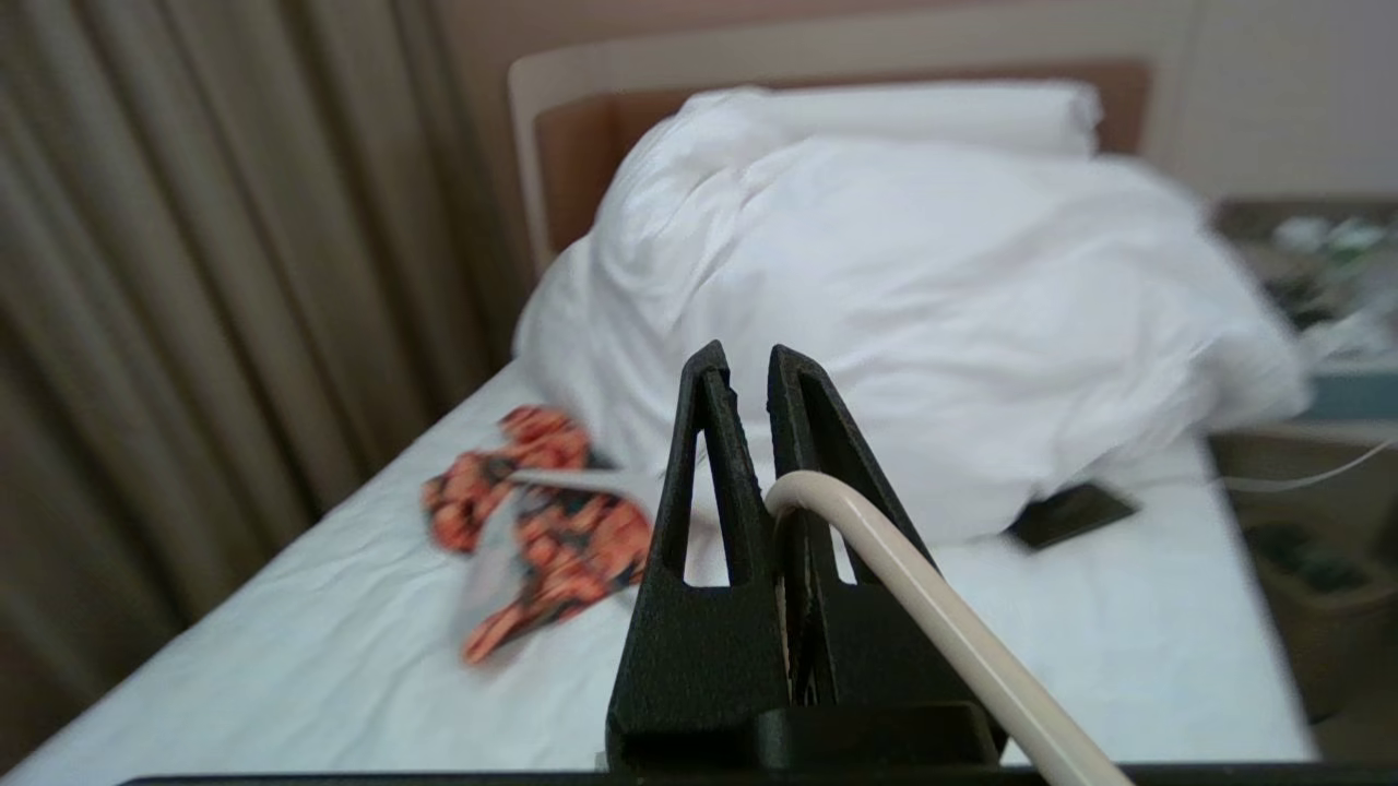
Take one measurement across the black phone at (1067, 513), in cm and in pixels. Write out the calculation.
Actual span ≈ 14.4 cm
Endpoints: (1011, 534), (1116, 495)
Span in pixels = sqrt((1116 - 1011)^2 + (534 - 495)^2) = 112 px
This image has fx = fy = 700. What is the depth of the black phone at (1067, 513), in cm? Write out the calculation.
Depth = focal length * actual span / span in pixels = 700 * 14.4 / 112 = 90.0 cm
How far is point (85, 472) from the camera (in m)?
1.310
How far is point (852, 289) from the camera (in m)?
0.823
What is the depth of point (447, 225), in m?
1.861
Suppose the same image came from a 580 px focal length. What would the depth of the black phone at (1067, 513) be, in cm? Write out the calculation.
Depth = focal length * actual span / span in pixels = 580 * 14.4 / 112 = 74.6 cm
